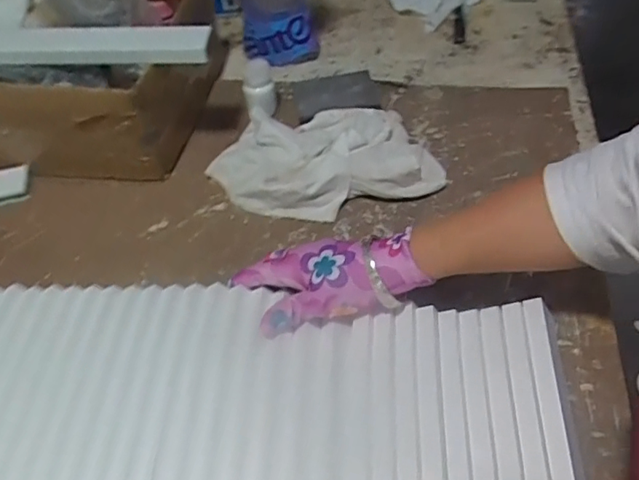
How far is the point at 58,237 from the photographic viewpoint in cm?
59.0

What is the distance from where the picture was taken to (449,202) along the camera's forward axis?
0.583 meters

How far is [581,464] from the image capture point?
415 millimetres

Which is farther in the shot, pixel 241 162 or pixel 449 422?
pixel 241 162

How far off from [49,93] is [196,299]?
26.7 centimetres

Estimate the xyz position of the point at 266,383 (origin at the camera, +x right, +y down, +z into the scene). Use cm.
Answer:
(-4.4, 11.9, 45.6)

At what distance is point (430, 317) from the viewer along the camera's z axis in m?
0.463

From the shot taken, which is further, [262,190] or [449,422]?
[262,190]

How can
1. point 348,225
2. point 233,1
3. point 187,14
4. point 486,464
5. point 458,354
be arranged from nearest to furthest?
point 486,464 → point 458,354 → point 348,225 → point 187,14 → point 233,1

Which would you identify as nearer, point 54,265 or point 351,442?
point 351,442

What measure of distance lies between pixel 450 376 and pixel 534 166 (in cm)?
27.3

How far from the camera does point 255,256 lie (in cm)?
58.0

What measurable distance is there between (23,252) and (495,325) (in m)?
0.490

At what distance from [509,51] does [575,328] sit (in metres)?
0.378

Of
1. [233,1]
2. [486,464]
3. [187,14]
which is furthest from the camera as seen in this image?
[233,1]

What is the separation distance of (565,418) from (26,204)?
22.82 inches

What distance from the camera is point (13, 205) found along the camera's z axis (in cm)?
61.5

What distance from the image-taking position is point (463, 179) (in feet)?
1.970

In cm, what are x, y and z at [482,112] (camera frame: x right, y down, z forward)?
(18.9, -14.8, 63.9)

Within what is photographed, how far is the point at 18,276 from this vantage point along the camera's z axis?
58.6 centimetres

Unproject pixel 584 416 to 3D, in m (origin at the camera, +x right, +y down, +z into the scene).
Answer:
(0.211, 0.141, 0.439)

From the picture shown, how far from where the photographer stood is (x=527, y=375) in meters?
0.447

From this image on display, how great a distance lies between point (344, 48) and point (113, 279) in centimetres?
45.0
